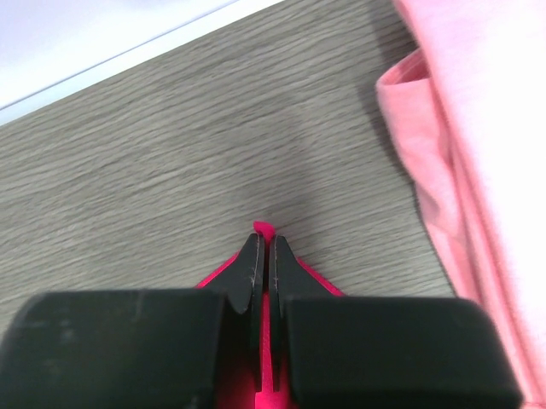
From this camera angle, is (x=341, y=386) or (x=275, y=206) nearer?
(x=341, y=386)

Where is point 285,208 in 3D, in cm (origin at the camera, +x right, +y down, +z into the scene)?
(0.5, 0.2, 15.5)

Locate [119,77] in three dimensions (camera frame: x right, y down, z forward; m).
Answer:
(-0.079, -0.065, 0.169)

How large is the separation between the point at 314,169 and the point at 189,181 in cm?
6.1

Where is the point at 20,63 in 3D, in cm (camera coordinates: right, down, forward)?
(-13.6, -7.5, 17.7)

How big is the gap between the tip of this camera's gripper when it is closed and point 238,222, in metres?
0.020

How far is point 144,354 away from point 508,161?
12.8cm

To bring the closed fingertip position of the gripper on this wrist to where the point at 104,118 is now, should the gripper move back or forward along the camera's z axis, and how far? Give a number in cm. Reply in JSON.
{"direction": "forward", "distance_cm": 2.2}

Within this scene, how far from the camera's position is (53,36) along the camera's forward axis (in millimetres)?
172

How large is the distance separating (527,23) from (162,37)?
153 millimetres

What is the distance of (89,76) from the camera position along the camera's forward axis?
17.4 centimetres

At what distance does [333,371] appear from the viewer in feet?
0.099

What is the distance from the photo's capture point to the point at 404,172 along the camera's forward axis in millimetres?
145

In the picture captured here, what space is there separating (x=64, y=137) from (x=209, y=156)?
0.083 metres

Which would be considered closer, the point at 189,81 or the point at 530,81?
the point at 530,81

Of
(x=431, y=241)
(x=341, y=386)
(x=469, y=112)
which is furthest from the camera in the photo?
(x=431, y=241)

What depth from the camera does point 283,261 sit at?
0.110m

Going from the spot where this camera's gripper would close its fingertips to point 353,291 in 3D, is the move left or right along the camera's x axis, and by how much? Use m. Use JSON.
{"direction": "right", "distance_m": 0.039}

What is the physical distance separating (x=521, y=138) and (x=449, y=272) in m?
0.059

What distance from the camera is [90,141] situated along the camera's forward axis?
0.174 meters

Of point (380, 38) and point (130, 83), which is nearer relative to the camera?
point (380, 38)

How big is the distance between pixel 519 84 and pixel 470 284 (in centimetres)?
7.8

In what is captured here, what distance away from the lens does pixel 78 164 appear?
17.6 cm

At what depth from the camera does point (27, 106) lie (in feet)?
0.599

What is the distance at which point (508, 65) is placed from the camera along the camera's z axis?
0.115 meters

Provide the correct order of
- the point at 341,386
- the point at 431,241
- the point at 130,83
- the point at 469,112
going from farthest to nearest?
the point at 130,83
the point at 431,241
the point at 469,112
the point at 341,386

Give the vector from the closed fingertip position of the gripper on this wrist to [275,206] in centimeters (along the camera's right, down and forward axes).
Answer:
(0.4, -1.7, 0.7)
